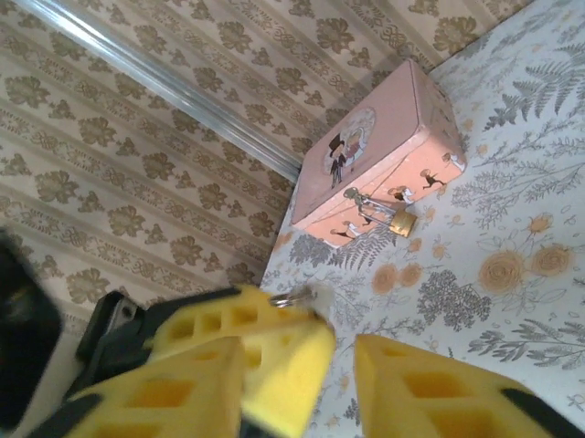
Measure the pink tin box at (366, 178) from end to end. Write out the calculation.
Physical size ≈ 27.2 cm
Endpoints: (308, 232), (449, 102)
Size in pixels = sqrt((449 - 308)^2 + (232 - 102)^2) = 192 px
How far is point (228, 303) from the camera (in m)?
0.138
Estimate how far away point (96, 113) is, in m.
0.734
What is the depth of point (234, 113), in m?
0.865
